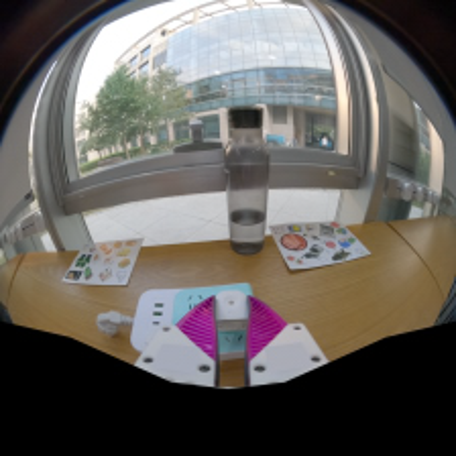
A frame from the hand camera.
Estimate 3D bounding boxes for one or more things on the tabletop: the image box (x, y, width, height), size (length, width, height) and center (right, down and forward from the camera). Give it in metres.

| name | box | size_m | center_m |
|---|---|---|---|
| white power plug | [98, 311, 34, 25] | [0.056, 0.017, 0.041] | [-0.152, 0.133, 0.177] |

